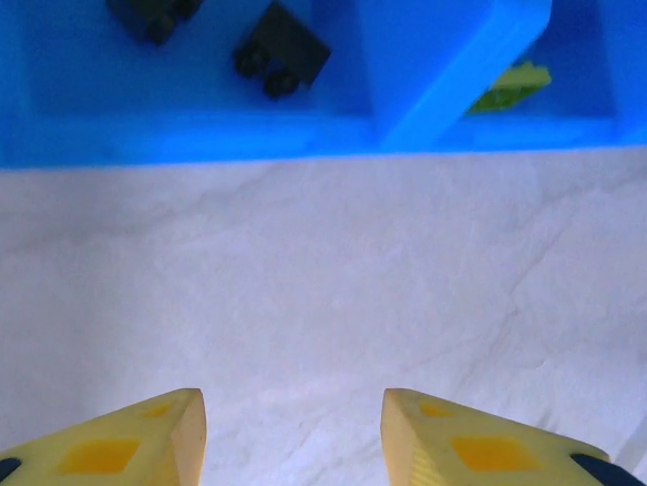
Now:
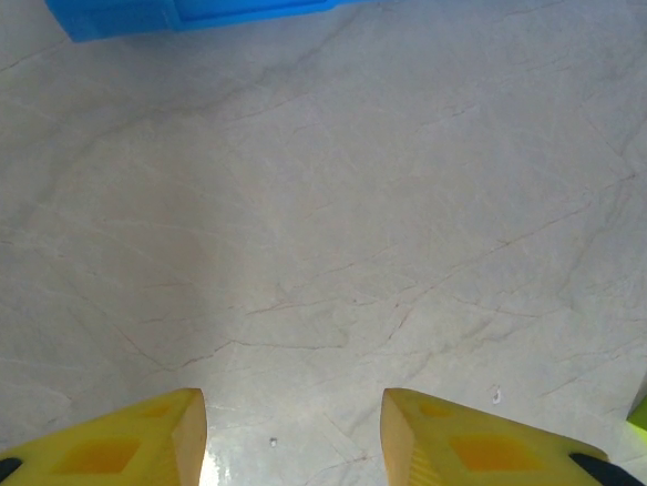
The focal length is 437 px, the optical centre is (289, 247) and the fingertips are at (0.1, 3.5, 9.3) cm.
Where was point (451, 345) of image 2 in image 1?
[344, 460]
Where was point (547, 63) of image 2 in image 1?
[464, 212]
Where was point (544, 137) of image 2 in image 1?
[452, 276]
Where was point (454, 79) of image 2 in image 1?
[384, 220]
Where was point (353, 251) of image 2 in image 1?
[266, 377]
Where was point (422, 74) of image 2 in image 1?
[356, 213]
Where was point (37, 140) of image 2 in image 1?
out of view
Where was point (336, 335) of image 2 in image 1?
[238, 455]
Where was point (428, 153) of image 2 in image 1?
[350, 286]
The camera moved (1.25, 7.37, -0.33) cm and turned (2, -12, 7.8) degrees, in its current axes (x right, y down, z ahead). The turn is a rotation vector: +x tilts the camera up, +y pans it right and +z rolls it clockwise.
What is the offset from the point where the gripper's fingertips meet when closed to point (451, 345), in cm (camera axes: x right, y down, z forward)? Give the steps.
In image 1: (344, 460)
Lens distortion: small
Without the rotation = (344, 460) rotated by (-2, 12, -7.8) degrees = (475, 476)
Shift in y = 476 - 345 = 131 px
Pixels from centre = 476 - 247 = 229 px
Depth = (focal length · move down - pixels from centre · move ahead) / shift = (437 · 7.37 - 229 · (-0.33)) / 131 = (3220.69 - (-75.57)) / 131 = 3296.26 / 131 = 25.2 cm
Right of the camera = (x - centre x) · depth / focal length = (451 - 289) · 25.2 / 437 = 9.3 cm
Down from the camera = (y - centre y) · depth / focal length = (345 - 247) · 25.2 / 437 = 5.7 cm
Offset = (right, down, depth) - fingertips = (9.3, 5.7, 25.2) - (0.1, 3.5, 9.3) = (9.2, 2.2, 15.9) cm
If I closed now, would that point be between the fingertips? no
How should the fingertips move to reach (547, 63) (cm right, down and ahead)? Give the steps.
In image 1: (464, 212)
Lens distortion: small
Without the rotation = (464, 212) rotated by (-2, 12, -7.8) degrees = (574, 191)
Shift in y = 191 - 63 = 128 px
Pixels from centre = 191 - 247 = -56 px
Depth = (focal length · move down - pixels from centre · move ahead) / shift = (437 · 7.37 - (-56) · (-0.33)) / 128 = (3220.69 - 18.48) / 128 = 3202.21 / 128 = 25.0 cm
Right of the camera ≈ 15.0 cm
Down from the camera ≈ -10.7 cm
Offset = (right, down, depth) - fingertips = (15.0, -10.7, 25.0) - (0.1, 3.5, 9.3) = (14.9, -14.2, 15.7) cm
If I closed now, would that point be between the fingertips? no
